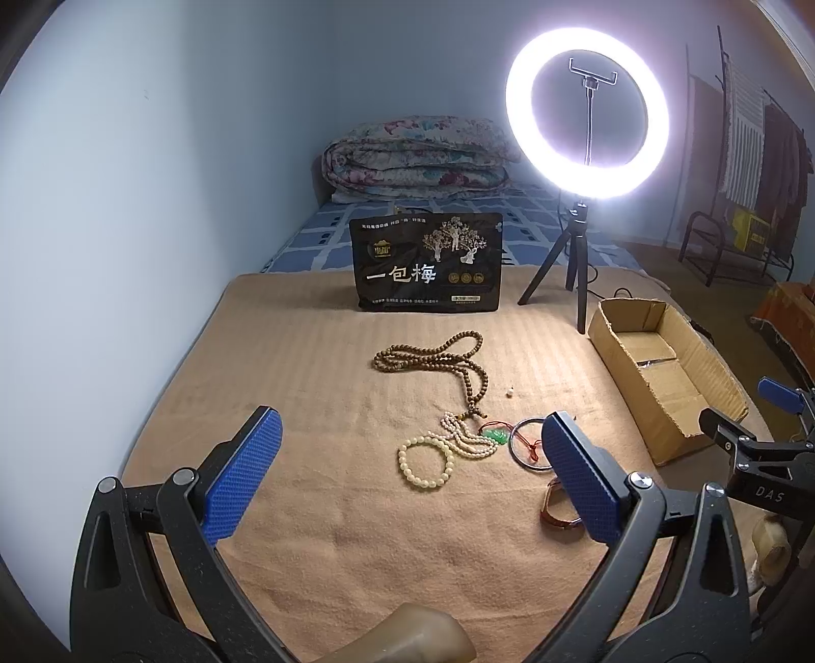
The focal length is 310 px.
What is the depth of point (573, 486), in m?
0.077
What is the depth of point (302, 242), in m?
0.839
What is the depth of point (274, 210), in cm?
77.6
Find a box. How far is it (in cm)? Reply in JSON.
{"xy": [662, 367], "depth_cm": 36.2}
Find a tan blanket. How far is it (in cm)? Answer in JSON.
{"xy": [316, 388], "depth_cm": 38.2}
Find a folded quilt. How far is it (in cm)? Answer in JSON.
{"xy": [418, 163], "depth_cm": 104.8}
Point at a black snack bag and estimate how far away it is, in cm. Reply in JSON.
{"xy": [428, 263], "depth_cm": 49.0}
